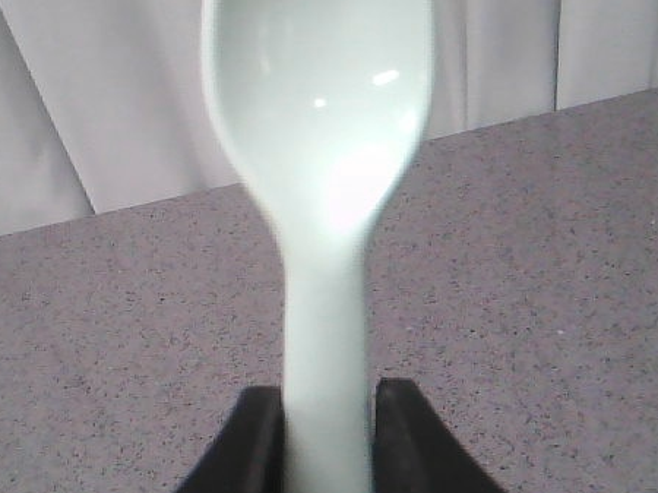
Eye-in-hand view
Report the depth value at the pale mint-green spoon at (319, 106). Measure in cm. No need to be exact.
13 centimeters

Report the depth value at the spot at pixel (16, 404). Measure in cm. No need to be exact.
57 centimeters

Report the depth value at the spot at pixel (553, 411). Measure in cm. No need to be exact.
48 centimeters

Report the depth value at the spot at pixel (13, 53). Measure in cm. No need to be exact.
65 centimeters

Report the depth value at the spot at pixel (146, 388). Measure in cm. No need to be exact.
56 centimeters

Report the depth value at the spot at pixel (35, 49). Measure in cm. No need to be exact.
65 centimeters

